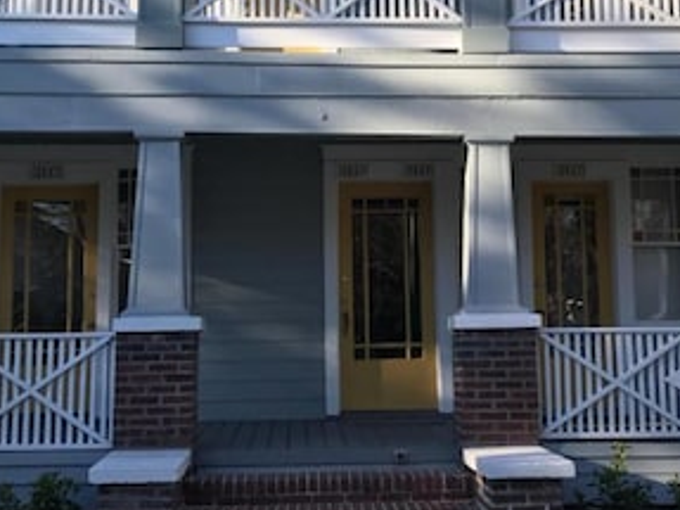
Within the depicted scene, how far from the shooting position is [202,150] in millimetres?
10537

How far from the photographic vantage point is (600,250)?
1080 centimetres

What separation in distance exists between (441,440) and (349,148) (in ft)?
9.66

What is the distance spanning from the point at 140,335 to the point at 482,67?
3.19m

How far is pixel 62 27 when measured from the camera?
8.53 metres

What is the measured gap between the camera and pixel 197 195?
10494 millimetres

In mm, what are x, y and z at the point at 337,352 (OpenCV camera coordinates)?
(-20, 859, 10389)

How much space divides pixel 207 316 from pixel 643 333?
3887mm

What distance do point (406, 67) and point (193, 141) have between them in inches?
85.2

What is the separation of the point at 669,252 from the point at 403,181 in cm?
258

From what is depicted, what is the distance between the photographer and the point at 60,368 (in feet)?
27.7

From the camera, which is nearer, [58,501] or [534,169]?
[58,501]

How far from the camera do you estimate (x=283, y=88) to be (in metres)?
8.57

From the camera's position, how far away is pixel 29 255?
34.5 feet

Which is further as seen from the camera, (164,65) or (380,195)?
(380,195)

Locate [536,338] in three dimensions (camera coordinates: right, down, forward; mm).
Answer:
(1412, 590, 8325)

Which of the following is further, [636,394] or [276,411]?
[276,411]

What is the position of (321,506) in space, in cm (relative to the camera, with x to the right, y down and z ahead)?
(-13, 171, 807)

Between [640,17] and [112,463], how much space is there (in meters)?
5.11

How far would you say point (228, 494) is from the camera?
818 cm

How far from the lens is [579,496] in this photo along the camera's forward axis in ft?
27.1
